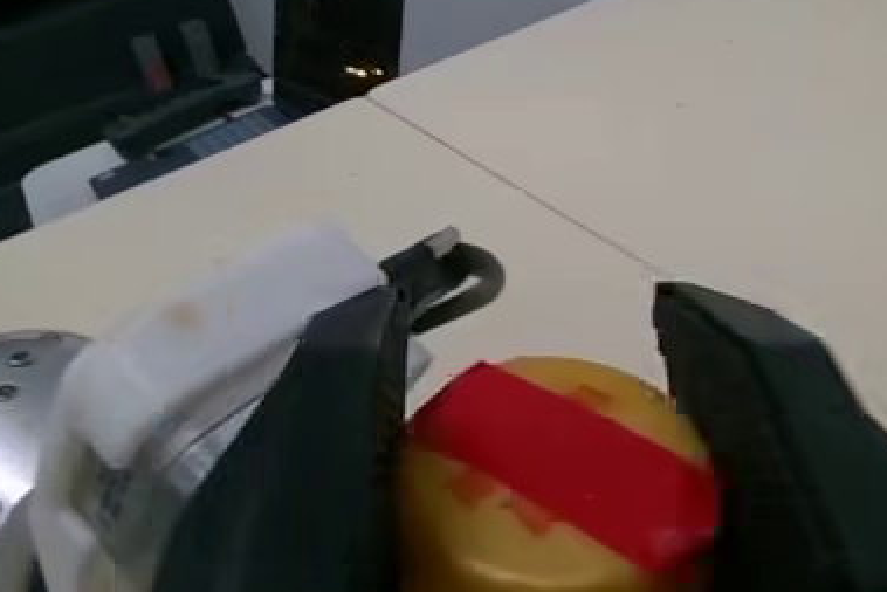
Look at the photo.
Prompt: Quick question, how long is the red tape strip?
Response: Lengthwise, the red tape strip comes in at around 2.7 centimeters.

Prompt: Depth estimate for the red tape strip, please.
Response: The picture puts the red tape strip at a depth of 7.3 centimeters.

